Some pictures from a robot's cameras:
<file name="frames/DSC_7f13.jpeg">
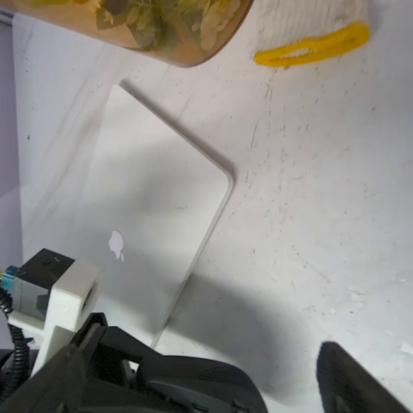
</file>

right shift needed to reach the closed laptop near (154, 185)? no
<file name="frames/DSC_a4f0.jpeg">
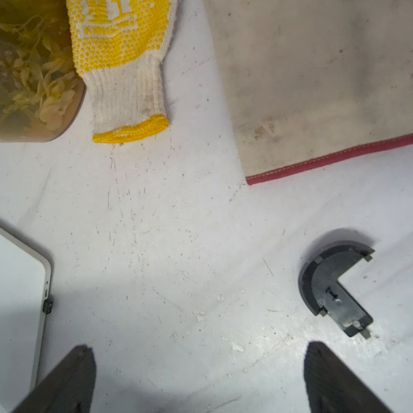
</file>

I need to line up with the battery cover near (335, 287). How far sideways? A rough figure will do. right by 9 centimetres
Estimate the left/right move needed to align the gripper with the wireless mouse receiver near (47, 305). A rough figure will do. left by 17 centimetres
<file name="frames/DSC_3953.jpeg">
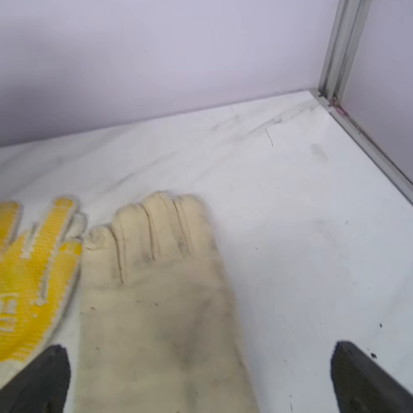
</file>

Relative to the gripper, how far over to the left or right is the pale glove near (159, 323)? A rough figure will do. left by 3 centimetres
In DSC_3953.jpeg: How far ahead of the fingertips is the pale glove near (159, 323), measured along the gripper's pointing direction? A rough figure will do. roughly 10 centimetres
